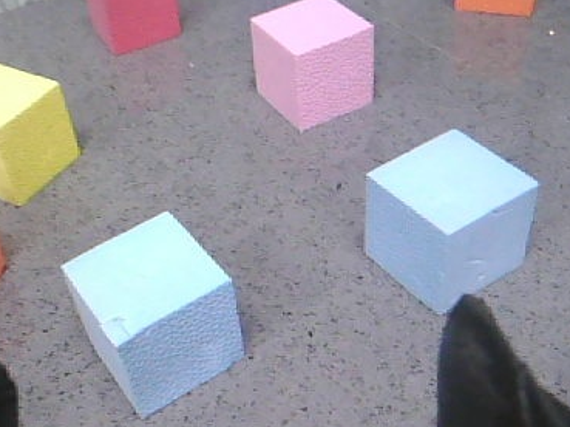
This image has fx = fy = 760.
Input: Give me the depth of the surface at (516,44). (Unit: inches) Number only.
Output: 22.7
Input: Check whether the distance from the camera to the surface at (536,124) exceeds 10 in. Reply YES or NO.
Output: YES
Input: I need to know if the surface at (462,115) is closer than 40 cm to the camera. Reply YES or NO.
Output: NO
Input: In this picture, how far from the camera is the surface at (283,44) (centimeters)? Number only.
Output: 48.8
